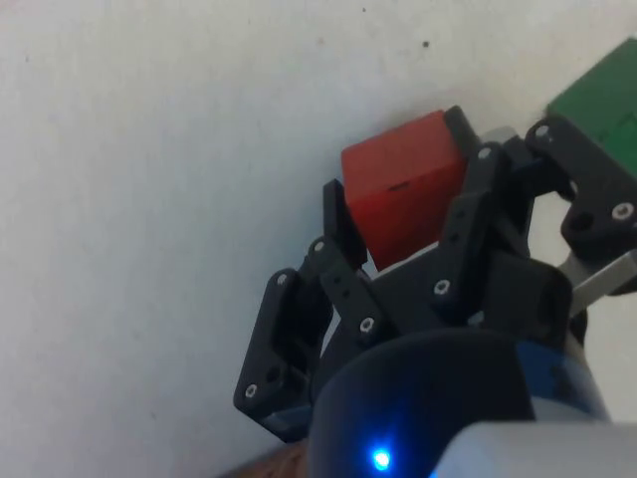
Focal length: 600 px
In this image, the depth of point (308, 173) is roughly 31.7cm.
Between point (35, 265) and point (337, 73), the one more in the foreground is point (337, 73).
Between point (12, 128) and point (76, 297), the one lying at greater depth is point (76, 297).
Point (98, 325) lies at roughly 36.6cm from the camera.
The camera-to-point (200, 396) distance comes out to 40.3cm.
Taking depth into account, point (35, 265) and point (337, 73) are 19.8cm apart.
